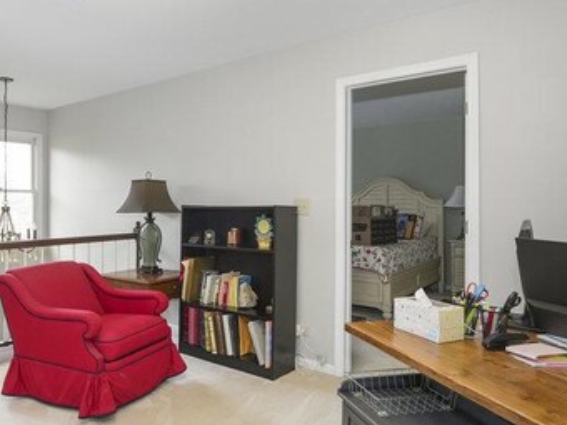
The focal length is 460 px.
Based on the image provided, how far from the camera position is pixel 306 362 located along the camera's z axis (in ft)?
11.8

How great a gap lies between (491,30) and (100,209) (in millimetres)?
4074

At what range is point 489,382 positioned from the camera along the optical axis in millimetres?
1461

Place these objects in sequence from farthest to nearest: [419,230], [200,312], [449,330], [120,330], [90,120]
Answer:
[419,230] → [90,120] → [200,312] → [120,330] → [449,330]

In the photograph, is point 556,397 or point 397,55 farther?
point 397,55

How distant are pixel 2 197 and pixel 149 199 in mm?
2615

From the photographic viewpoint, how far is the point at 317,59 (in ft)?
11.4

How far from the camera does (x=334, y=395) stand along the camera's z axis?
315cm

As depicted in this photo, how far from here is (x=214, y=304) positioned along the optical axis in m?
3.65

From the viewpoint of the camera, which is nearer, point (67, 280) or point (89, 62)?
point (67, 280)

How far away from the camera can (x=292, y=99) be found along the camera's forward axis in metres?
3.61

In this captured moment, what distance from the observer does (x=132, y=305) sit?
10.6ft

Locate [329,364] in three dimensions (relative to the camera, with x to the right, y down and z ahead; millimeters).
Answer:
(305, 1113, 3524)

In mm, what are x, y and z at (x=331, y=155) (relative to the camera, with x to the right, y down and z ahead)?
(316, -415, 3440)

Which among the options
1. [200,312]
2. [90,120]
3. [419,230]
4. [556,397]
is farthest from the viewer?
[419,230]

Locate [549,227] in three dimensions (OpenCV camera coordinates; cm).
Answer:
(140, 8, 275)

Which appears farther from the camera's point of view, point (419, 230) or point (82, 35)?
point (419, 230)

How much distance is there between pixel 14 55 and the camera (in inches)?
139

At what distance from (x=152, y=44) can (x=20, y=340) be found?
7.60ft

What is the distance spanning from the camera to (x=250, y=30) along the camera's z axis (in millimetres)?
3240

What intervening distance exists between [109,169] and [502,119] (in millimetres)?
3797

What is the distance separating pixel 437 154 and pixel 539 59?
174 inches

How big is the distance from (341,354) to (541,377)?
2.03m
